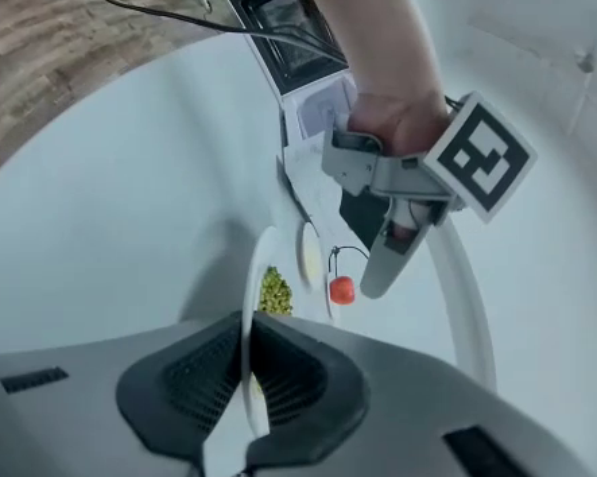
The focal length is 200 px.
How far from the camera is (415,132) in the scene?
0.460 ft

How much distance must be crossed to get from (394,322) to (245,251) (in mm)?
1280

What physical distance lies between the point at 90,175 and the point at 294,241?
317 mm

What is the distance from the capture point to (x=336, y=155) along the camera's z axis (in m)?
0.181

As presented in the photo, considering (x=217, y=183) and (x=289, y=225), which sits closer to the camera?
(x=217, y=183)

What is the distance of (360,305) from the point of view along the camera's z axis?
1.304 m

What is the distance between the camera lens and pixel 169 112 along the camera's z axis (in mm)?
117

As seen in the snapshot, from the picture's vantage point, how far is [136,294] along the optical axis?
80mm

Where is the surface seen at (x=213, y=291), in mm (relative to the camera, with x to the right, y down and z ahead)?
(-60, 40, 138)

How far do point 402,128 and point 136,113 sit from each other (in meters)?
0.193

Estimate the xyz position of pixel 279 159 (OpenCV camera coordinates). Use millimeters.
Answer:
(-35, -162, 399)

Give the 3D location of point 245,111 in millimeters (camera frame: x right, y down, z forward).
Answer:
(-78, -204, 280)

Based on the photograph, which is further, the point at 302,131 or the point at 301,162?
the point at 302,131

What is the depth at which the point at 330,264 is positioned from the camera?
30.20 inches

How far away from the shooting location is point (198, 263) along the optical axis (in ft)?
0.423

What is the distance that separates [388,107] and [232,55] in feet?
1.109

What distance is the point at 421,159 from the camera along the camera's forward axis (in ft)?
0.424

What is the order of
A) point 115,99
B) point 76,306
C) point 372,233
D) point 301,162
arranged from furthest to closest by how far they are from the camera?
point 301,162 > point 372,233 > point 115,99 > point 76,306

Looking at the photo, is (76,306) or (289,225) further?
(289,225)

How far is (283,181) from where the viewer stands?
1.282 feet

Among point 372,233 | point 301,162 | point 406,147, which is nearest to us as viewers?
point 406,147

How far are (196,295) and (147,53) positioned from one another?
5.776 feet

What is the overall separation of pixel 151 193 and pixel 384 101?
18.2 centimetres
